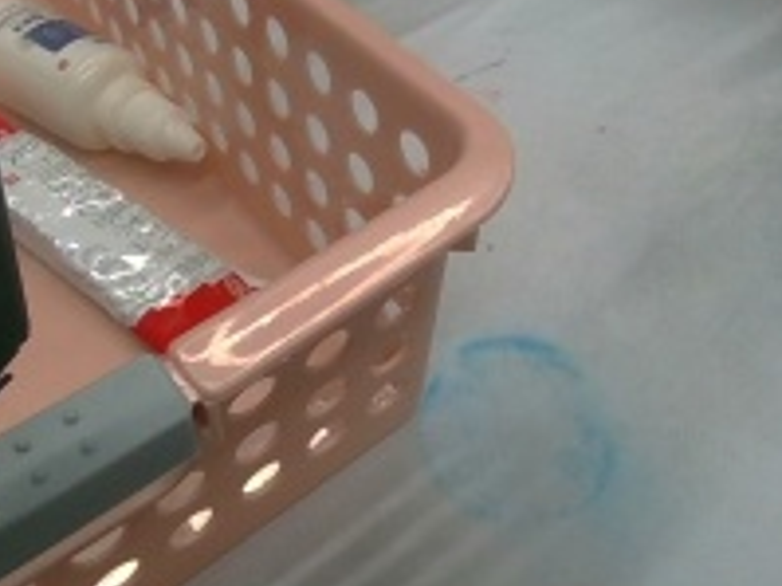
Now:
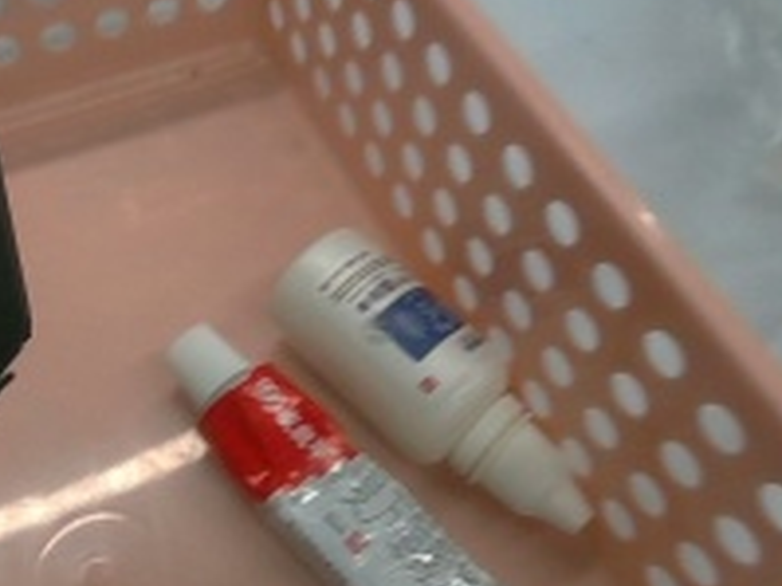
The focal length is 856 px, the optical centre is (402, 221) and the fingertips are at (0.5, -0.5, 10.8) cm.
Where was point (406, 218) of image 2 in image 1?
[78, 0]
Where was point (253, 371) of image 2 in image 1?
out of view
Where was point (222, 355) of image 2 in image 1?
out of view
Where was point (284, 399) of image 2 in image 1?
out of view
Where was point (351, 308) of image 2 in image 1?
[8, 31]
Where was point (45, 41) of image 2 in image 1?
out of view
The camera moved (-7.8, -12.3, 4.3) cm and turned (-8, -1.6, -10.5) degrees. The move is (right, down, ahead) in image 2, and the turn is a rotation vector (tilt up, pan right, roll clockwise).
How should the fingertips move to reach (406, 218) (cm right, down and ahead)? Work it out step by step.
In image 1: (78, 0)
Lens distortion: small
Corrected for the turn = (78, 0) rotated by (8, 1.6, 10.5) degrees = (147, -187)
Parallax in y = -187 - 218 = -405 px
Pixels from centre = -187 - 221 = -408 px
Depth = (focal length * move down - pixels from centre * move ahead) / parallax = (856 * (-12.3) - (-408) * 4.3) / (-405) = (-10528.8 - (-1754.4)) / (-405) = -8774.4 / (-405) = 21.7 cm
Right of the camera = (x - centre x) * depth / focal length = (406 - 402) * 21.7 / 856 = 0.1 cm
Down from the camera = (y - centre y) * depth / focal length = (218 - 221) * 21.7 / 856 = -0.1 cm
From the fingertips = (right, down, depth) - fingertips = (0.1, -0.1, 21.7) - (0.5, -0.5, 10.8) = (-0.4, 0.4, 10.9) cm
Between the fingers? no
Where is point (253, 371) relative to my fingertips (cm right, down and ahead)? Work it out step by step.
In image 1: out of view, so can't triangulate
Estimated depth ~ 18.5 cm
Right of the camera = (x - centre x) * depth / focal length = (253 - 402) * 18.5 / 856 = -3.2 cm
Down from the camera = (y - centre y) * depth / focal length = (371 - 221) * 18.5 / 856 = 3.2 cm
From the fingertips = (right, down, depth) - fingertips = (-3.2, 3.2, 18.5) - (0.5, -0.5, 10.8) = (-3.7, 3.7, 7.7) cm
Between the fingers? no
